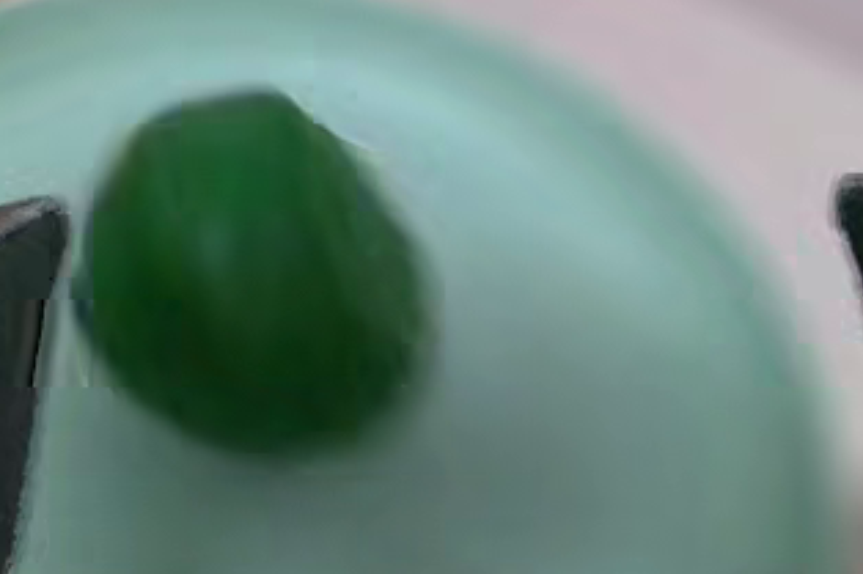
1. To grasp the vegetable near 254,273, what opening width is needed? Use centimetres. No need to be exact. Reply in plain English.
Somewhere near 6 cm.
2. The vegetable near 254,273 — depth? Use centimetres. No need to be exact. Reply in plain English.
That's 15 cm.
